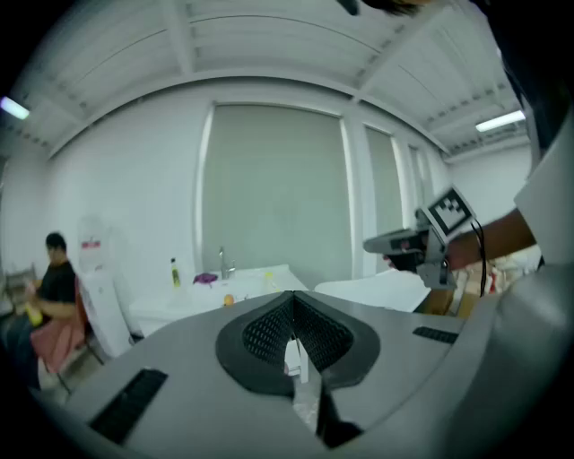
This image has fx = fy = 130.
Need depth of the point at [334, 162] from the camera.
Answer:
1.45m
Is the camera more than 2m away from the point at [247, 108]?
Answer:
no
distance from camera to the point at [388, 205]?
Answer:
1.61m
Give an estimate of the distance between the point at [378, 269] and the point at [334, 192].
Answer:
1.09m
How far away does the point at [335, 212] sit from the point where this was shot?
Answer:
1.43m
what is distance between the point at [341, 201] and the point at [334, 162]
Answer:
0.46m
